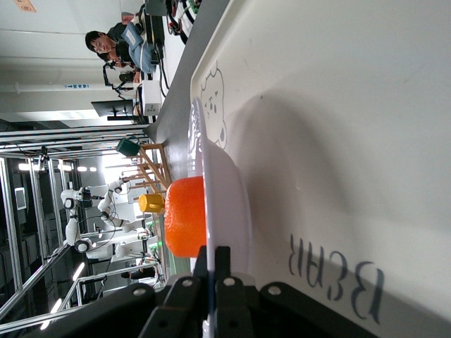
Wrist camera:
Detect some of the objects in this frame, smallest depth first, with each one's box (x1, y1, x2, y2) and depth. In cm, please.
white tray: [191, 0, 451, 337], 13.4 cm
orange fruit: [164, 177, 206, 258], 19.4 cm
yellow mug: [138, 194, 165, 213], 95.7 cm
green container: [116, 137, 140, 156], 109.1 cm

